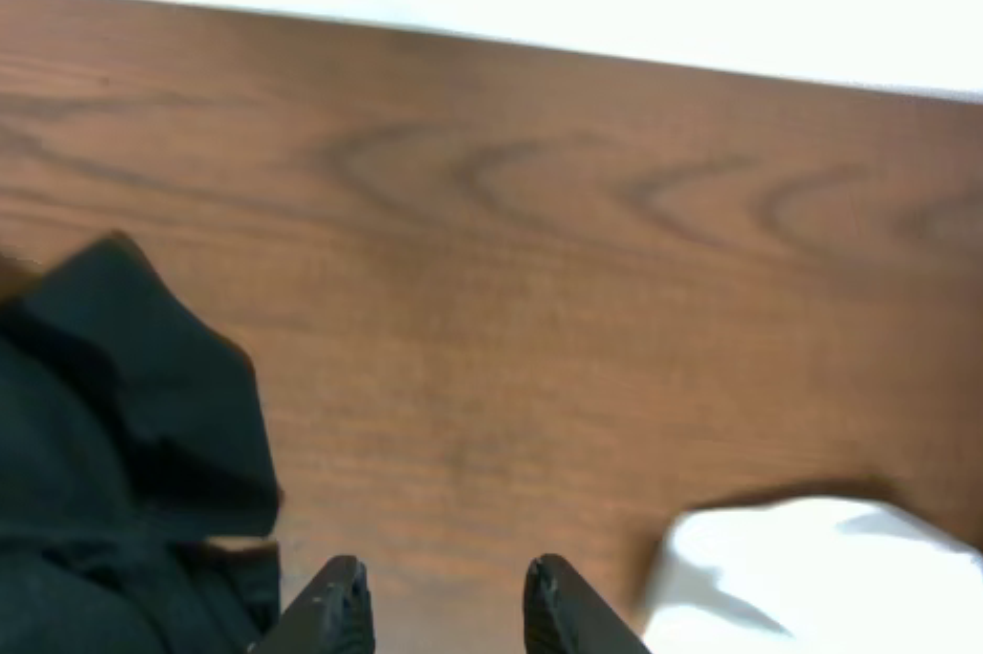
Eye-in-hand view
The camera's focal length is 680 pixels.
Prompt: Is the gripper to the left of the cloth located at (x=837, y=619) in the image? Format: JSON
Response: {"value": true}

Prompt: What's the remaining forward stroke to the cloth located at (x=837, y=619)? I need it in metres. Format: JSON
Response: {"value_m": 0.209}

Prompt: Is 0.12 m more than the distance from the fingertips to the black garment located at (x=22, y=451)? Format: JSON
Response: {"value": false}

